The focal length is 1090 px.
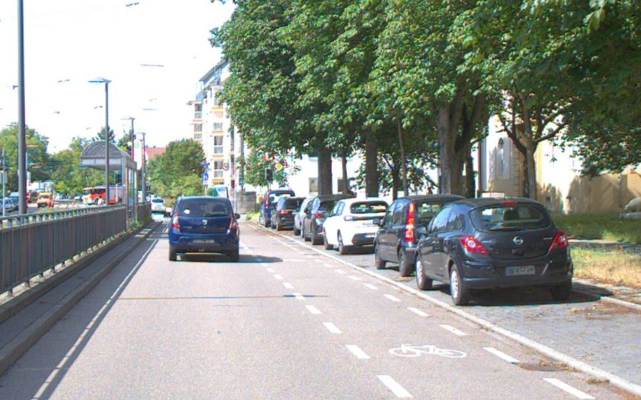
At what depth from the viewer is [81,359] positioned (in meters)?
10.2

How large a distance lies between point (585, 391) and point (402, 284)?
1025 cm

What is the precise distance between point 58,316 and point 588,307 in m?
7.09

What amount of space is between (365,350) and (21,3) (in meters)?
7.49

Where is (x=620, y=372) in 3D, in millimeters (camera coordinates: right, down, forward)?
(2707, 1495, 10141)

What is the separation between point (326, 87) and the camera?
3498 centimetres

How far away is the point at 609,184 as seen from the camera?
2254 inches

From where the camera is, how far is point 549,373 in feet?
33.3

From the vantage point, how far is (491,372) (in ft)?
33.1

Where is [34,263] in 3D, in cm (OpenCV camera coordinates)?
(-403, 86, 1506)

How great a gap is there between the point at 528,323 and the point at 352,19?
19.9 metres

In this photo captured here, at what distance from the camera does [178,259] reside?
84.3 ft

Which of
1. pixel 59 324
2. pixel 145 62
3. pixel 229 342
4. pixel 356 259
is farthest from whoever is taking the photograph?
pixel 145 62

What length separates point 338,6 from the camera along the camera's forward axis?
3390 centimetres

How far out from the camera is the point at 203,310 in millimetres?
14519

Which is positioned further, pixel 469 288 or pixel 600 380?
pixel 469 288

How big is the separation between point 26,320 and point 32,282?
306cm

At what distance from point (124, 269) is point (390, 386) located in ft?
44.6

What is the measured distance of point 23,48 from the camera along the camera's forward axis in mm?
15292

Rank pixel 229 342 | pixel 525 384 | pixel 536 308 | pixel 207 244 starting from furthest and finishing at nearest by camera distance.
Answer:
1. pixel 207 244
2. pixel 536 308
3. pixel 229 342
4. pixel 525 384

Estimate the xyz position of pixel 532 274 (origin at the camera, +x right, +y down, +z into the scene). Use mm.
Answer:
(2956, 1000, 15602)

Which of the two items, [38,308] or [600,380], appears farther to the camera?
[38,308]

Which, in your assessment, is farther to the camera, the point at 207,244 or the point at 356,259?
the point at 356,259
